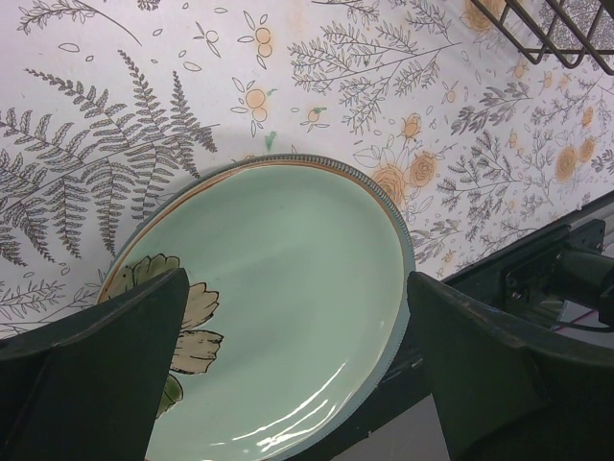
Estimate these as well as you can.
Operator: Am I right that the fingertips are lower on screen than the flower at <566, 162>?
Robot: Yes.
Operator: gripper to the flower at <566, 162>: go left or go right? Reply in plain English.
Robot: With respect to the fingers, the flower at <566, 162> is located on the right.
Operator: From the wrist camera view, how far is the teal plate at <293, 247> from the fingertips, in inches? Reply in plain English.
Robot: The Euclidean distance from the gripper fingertips to the teal plate at <293, 247> is 4.0 inches.
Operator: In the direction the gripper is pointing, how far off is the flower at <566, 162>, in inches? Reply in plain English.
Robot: The along-axis distance from the fingertips to the flower at <566, 162> works out to 9.8 inches.
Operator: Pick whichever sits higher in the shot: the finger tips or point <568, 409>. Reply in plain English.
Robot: The finger tips are higher in the shot.
